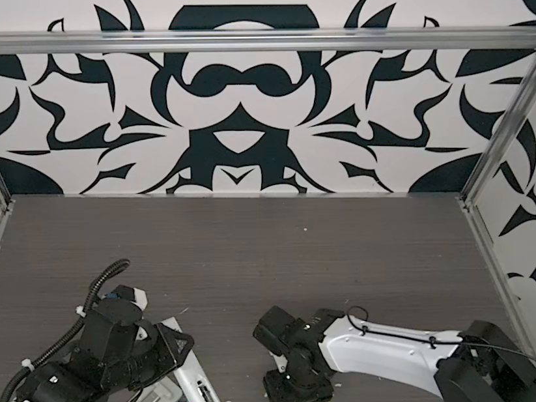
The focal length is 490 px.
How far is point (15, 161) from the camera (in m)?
1.194
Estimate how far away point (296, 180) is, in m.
1.246
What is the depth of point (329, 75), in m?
1.031
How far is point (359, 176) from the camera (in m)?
1.239
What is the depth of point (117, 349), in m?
0.598
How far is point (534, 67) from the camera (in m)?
0.994
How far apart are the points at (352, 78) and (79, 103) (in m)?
0.585
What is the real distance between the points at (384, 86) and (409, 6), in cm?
17.3
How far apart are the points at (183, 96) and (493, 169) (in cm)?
75.2
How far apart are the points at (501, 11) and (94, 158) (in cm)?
90.3
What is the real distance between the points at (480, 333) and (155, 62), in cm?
78.5
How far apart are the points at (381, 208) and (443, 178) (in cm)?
16.8
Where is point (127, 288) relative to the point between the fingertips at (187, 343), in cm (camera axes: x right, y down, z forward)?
-8.7, -9.0, -4.0
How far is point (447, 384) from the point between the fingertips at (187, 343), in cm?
40.8
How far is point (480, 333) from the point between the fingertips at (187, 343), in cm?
42.4
